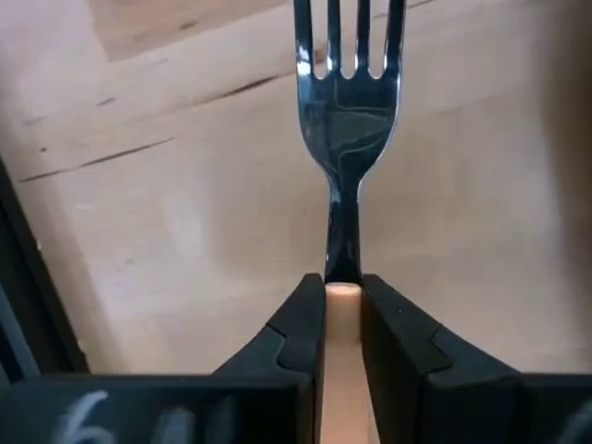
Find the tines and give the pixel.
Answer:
(333,43)

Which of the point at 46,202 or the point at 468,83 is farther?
the point at 46,202

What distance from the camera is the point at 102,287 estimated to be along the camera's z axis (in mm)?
145

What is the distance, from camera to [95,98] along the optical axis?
0.429ft

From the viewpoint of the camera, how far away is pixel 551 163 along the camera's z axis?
120 mm

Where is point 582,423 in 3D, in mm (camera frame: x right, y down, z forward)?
(27, 19, 36)

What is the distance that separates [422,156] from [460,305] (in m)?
0.052

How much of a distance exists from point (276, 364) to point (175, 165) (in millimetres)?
90

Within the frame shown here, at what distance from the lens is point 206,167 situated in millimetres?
132

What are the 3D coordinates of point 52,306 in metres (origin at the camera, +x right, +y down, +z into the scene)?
(-0.088, 0.030, 0.145)

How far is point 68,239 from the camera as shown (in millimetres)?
143

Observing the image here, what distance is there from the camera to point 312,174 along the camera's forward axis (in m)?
0.129

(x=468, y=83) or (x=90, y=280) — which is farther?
(x=90, y=280)

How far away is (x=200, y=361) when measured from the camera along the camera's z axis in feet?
0.483

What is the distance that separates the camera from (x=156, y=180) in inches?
5.30

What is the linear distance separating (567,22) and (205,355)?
15.8cm

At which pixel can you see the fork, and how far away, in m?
(345,112), 0.095 m

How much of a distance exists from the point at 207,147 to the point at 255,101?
21 mm
